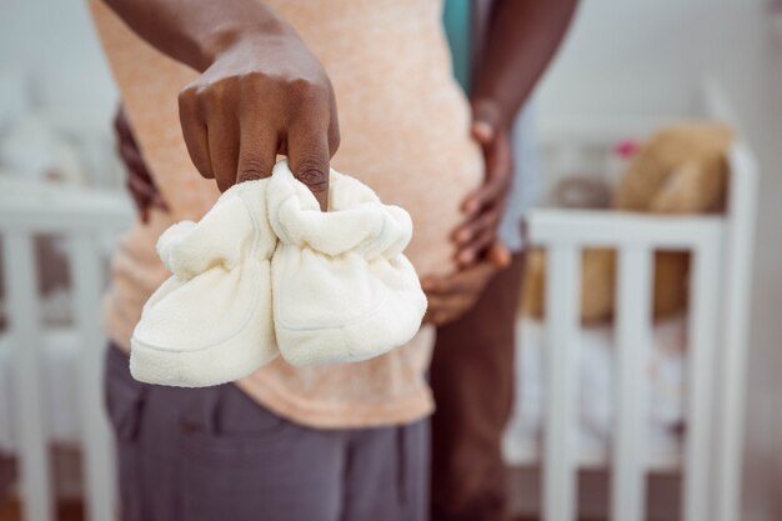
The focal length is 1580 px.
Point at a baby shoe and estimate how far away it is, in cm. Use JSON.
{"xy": [210, 296], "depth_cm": 67.5}
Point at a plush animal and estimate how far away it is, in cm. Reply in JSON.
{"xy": [650, 190], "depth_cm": 243.0}
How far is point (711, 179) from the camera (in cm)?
223.8
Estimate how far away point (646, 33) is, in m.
2.897
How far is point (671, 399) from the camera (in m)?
2.244
